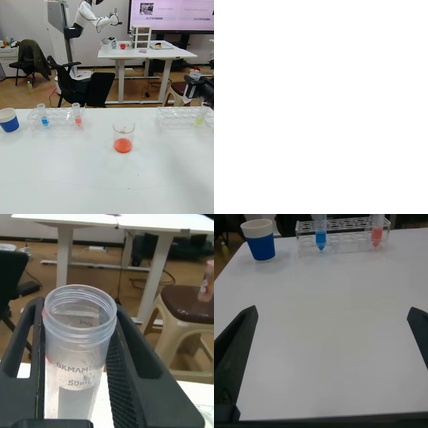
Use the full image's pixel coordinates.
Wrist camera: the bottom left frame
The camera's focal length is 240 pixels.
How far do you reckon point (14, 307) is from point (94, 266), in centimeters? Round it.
109
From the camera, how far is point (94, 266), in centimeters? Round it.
254
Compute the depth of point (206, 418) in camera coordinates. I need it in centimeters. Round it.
39
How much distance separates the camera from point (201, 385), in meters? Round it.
0.44
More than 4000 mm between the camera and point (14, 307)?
no
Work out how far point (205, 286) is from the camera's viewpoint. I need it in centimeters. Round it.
119
